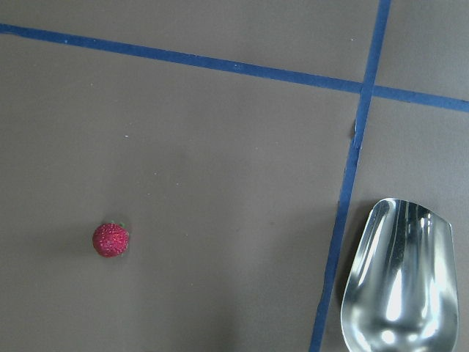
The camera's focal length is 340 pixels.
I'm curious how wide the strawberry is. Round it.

Approx. 3 cm.

